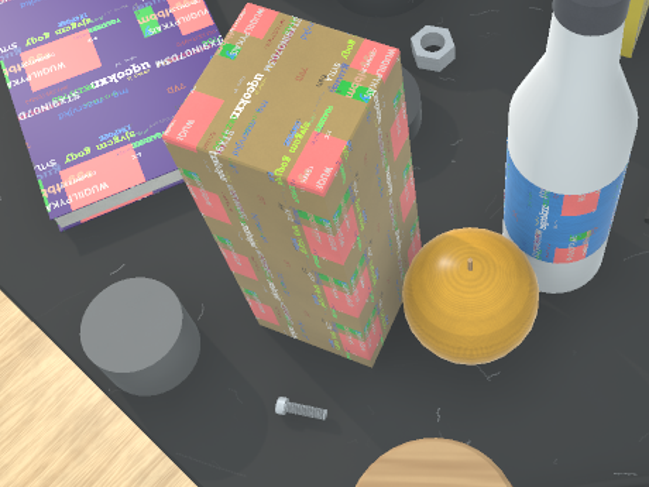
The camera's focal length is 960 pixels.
Prompt: Quick one: depth of the box @ column 305, row 177 in inches? Format: JSON
Response: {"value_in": 14.6}

Prompt: Range to the bolt @ column 299, row 410 in inches? Format: JSON
Response: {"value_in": 20.8}

Prompt: Tell me how far into the scene the nut @ column 428, row 40 sits, measured from the camera. Give it in inches. Format: JSON
Response: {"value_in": 24.9}

Prompt: What is the direct line distance between the bolt @ column 299, row 410 and the nut @ column 428, row 40 in inches? Format: JSON
Response: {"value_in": 10.2}

